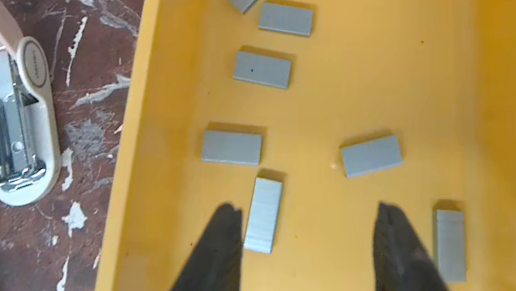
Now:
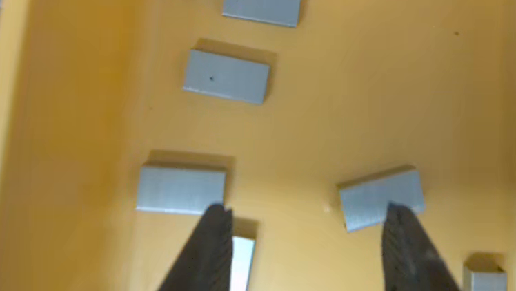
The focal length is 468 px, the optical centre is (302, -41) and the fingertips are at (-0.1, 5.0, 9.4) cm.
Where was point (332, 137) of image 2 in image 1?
[336, 112]
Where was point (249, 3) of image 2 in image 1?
[277, 20]
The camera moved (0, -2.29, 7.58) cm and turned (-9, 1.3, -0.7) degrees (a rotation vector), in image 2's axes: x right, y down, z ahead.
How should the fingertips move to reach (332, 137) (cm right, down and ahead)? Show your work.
In image 1: (336, 112)
Lens distortion: small
With the camera's turn undone = (336, 112) rotated by (9, -1.3, 0.7) degrees = (323, 34)
Disparity in y = 34 - 137 = -103 px
Pixels from centre = 34 - (-41) = 75 px
Depth = (focal length · move down - pixels from centre · move ahead) / disparity = (468 · (-2.29) - 75 · 7.58) / (-103) = (-1071.72 - 568.5) / (-103) = -1640.22 / (-103) = 15.9 cm
Right of the camera ≈ 1.0 cm
Down from the camera ≈ 5.7 cm
From the fingertips = (right, down, depth) - fingertips = (1.0, 5.7, 15.9) - (-0.1, 5.0, 9.4) = (1.1, 0.7, 6.5) cm
Between the fingers? no
